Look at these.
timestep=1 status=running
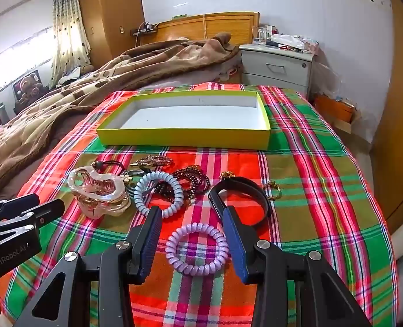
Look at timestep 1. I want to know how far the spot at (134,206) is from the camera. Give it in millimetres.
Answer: 184 mm
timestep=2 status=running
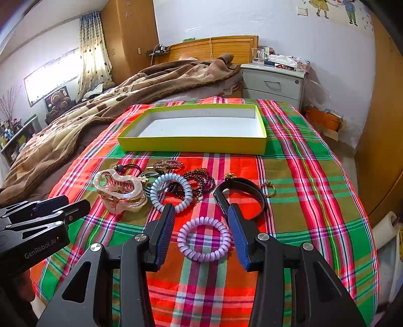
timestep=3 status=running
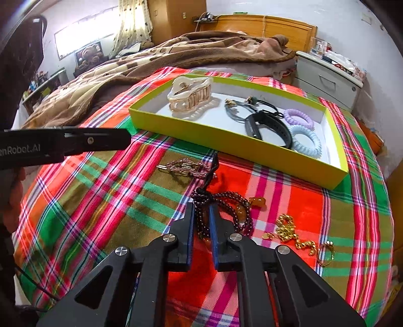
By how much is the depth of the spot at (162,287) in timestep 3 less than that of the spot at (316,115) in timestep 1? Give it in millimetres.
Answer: 272 mm
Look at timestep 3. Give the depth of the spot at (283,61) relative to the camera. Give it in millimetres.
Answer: 537 mm
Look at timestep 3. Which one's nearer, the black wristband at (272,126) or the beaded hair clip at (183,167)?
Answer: the beaded hair clip
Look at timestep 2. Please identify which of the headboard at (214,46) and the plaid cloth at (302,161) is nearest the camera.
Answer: the plaid cloth
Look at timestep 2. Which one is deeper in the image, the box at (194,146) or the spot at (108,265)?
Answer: the box at (194,146)
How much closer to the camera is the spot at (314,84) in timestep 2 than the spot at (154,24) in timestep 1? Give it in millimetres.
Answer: 749 mm
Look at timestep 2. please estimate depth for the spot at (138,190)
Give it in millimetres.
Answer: 175 mm
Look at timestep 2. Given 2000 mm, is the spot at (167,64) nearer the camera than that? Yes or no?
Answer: yes
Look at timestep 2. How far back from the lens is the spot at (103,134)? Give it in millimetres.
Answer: 375 mm
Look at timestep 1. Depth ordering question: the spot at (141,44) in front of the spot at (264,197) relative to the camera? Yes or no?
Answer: no
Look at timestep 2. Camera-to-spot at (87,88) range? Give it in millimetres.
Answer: 1732 mm
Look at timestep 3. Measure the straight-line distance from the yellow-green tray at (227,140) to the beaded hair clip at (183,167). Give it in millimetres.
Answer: 50 mm
